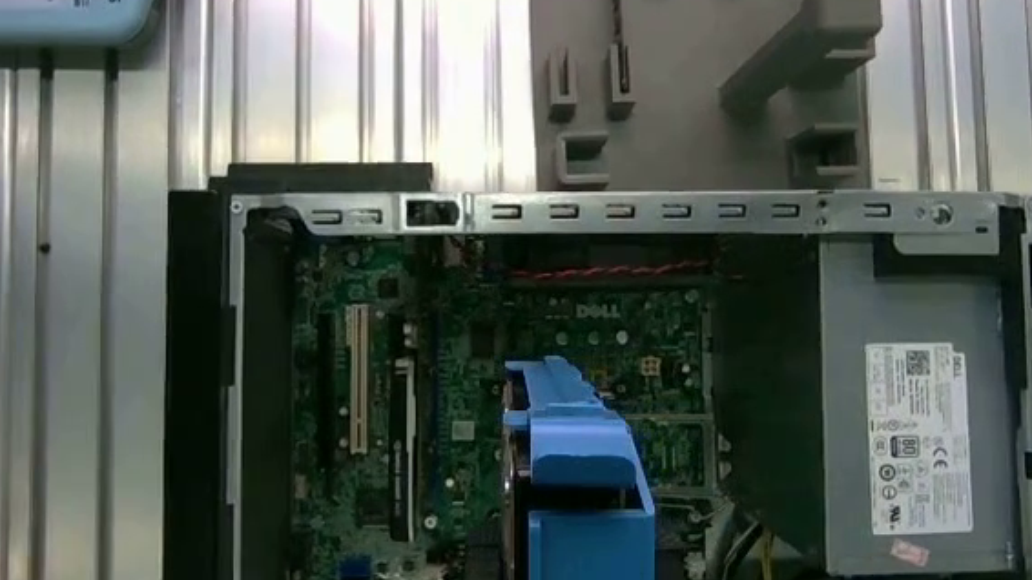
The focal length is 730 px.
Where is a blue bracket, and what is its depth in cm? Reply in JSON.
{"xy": [589, 557], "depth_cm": 11.8}
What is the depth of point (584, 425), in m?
0.128
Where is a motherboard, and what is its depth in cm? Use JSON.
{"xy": [407, 475], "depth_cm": 35.5}
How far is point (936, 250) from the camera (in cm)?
28.8
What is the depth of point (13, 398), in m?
0.437
